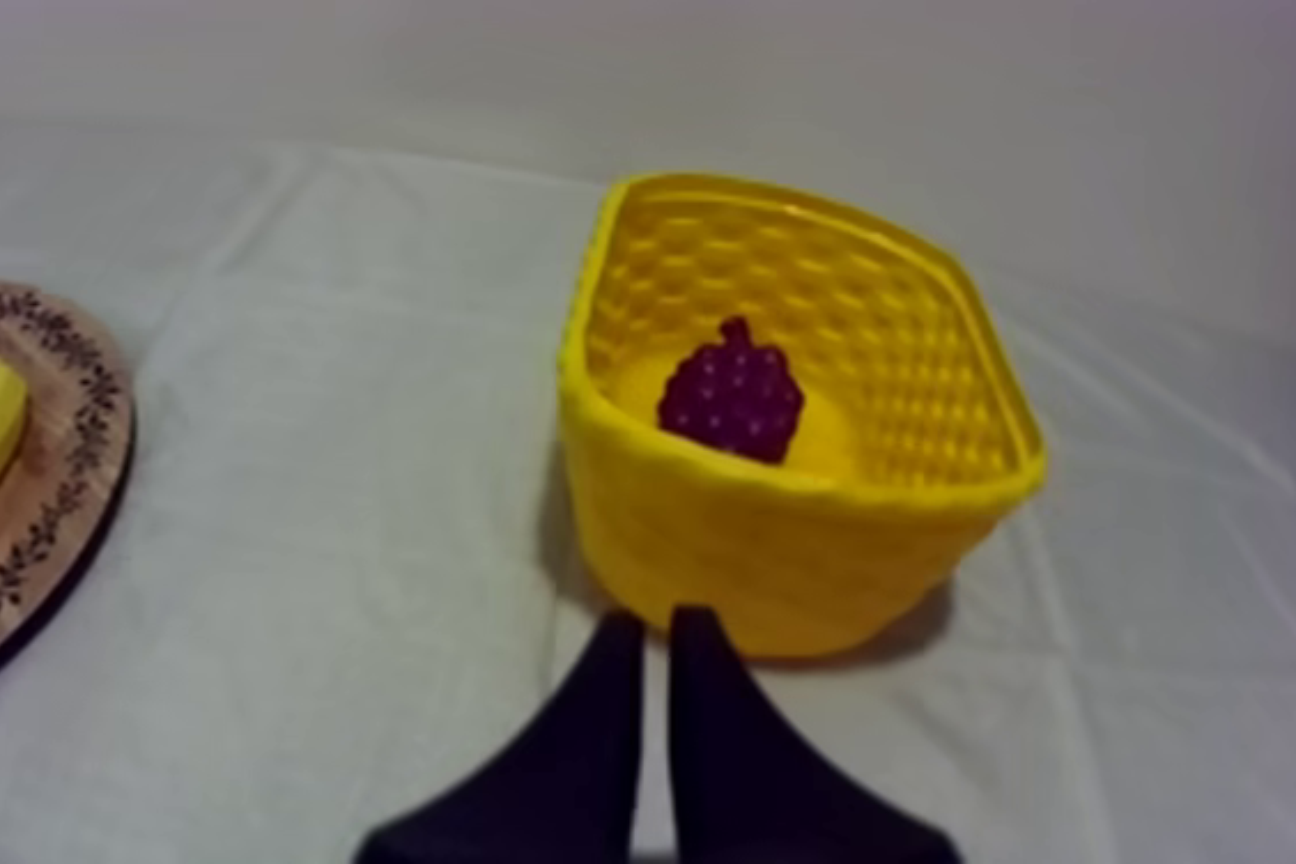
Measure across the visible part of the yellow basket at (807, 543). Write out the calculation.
Actual size ~ 16.3 cm
Edge pixels: (561, 364), (1029, 493)
Size in pixels = sqrt((1029 - 561)**2 + (493 - 364)**2) = 485 px
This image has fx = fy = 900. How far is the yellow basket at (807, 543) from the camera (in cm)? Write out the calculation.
Depth = focal length * actual size / size in pixels = 900 * 16.3 / 485 = 30.2 cm
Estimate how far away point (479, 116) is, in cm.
60.2
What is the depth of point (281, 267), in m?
0.48
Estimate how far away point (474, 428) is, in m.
0.41
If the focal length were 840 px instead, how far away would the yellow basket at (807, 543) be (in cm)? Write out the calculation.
Depth = focal length * actual size / size in pixels = 840 * 16.3 / 485 = 28.2 cm
